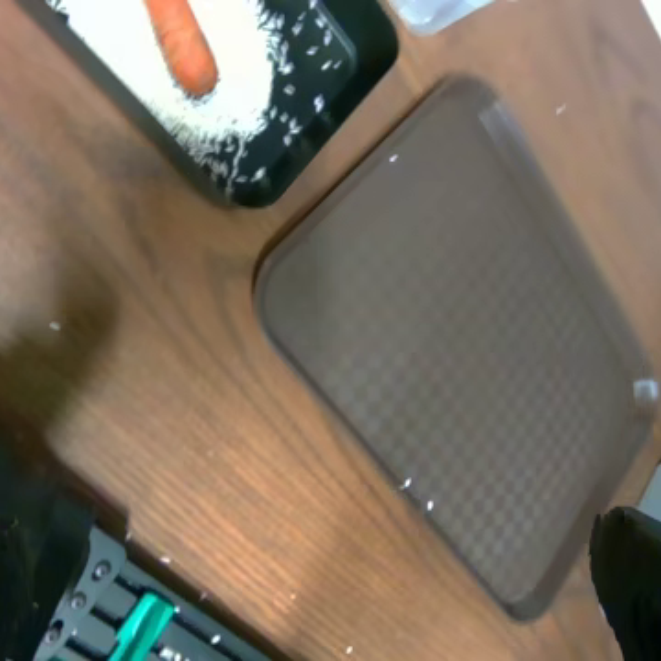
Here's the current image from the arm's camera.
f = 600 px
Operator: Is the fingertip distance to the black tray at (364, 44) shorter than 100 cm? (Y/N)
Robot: Y
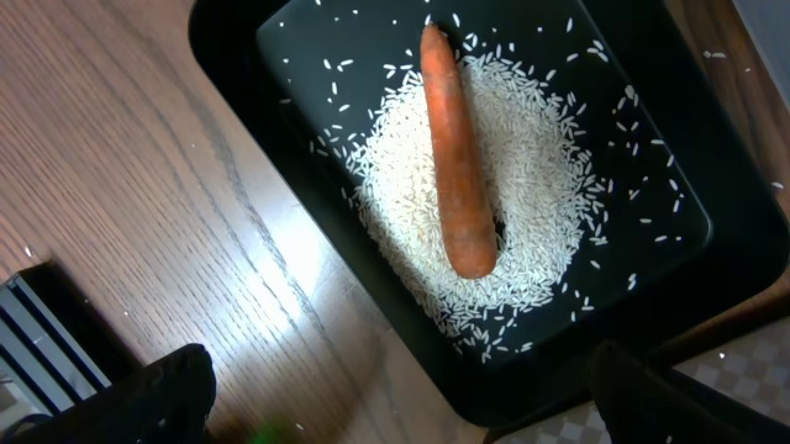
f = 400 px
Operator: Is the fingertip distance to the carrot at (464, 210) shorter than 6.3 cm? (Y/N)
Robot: N
